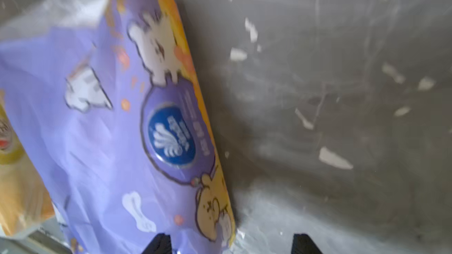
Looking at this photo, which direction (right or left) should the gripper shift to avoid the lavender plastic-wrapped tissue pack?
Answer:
right
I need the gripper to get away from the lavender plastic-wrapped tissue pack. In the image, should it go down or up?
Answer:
down
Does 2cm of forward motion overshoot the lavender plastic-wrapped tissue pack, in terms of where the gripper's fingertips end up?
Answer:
no
